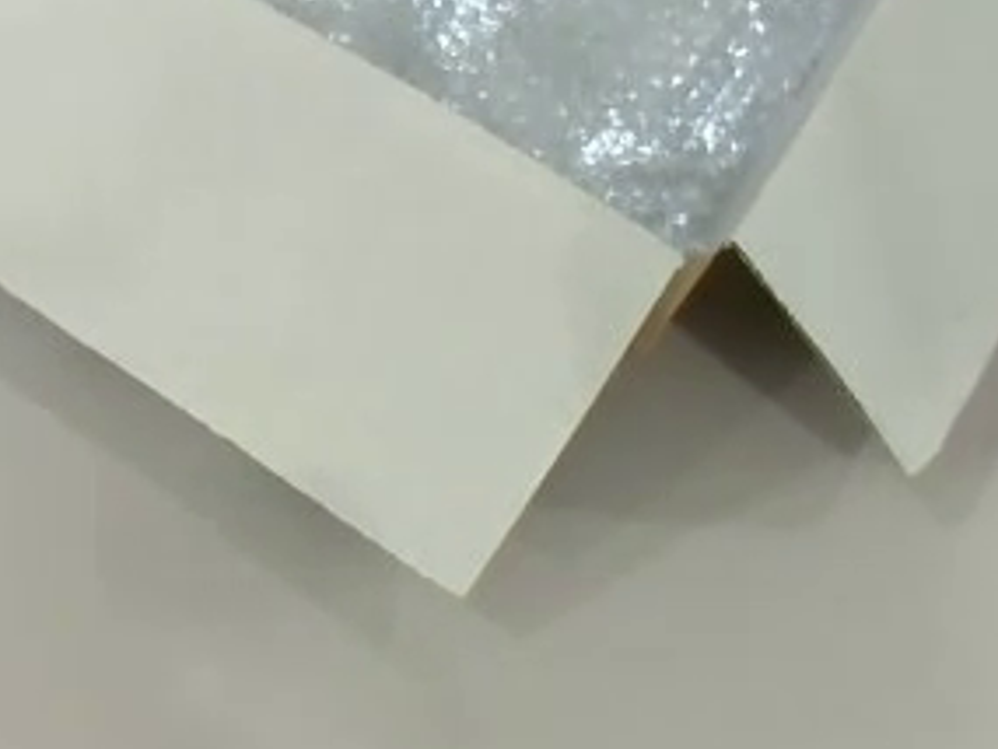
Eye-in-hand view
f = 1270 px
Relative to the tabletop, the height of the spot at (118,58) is 81 millimetres.
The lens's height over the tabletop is 433 millimetres.
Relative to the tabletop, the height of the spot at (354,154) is 89 millimetres.
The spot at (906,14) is 105 millimetres above the tabletop.
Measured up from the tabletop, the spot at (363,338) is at 62 millimetres.
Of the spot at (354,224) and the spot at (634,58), the spot at (634,58) is lower.
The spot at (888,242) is 81 millimetres above the tabletop.
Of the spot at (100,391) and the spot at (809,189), the spot at (100,391) is lower.
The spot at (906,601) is 0 millimetres above the tabletop.
